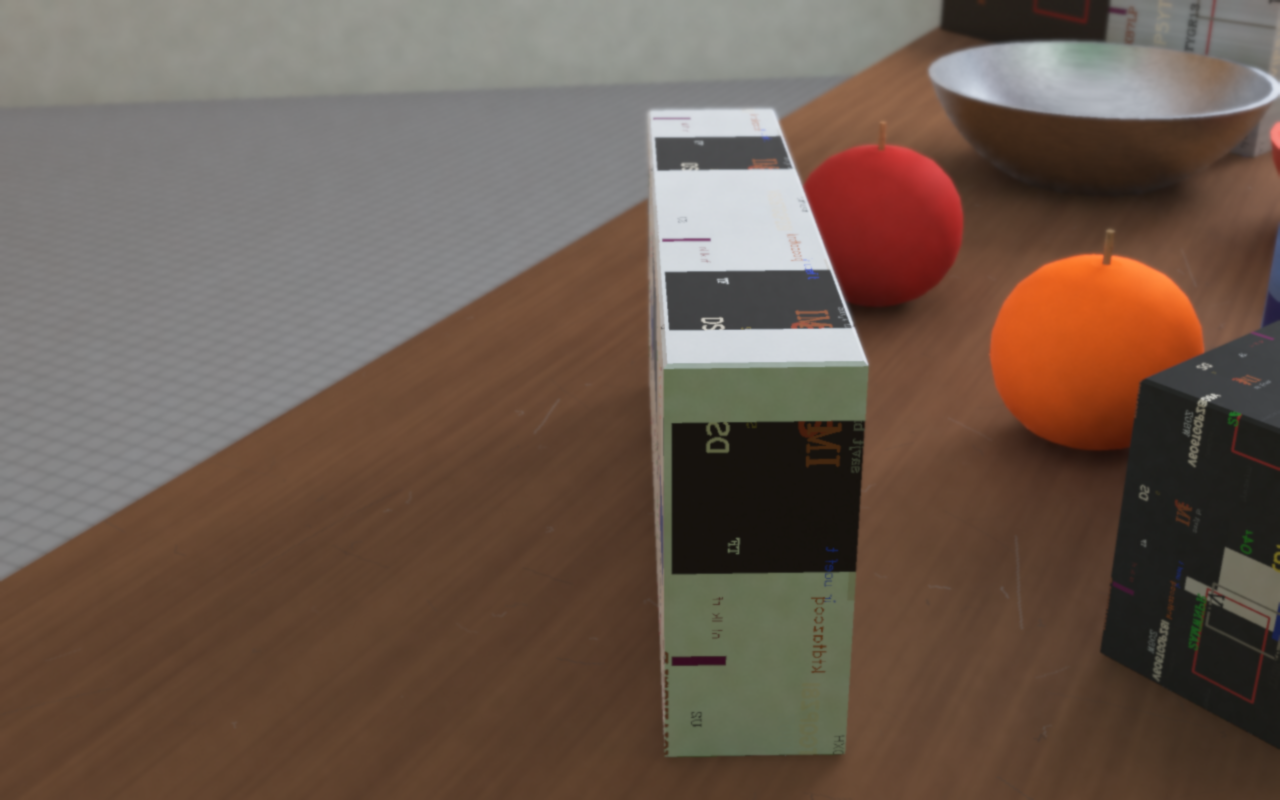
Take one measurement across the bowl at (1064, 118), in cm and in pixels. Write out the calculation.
Physical size ~ 13.4 cm
Edge pixels: (949, 118), (1261, 118)
Size in the image = 1261 - 949 = 312 px
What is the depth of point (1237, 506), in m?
0.314
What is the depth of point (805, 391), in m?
0.286
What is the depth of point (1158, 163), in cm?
64.9
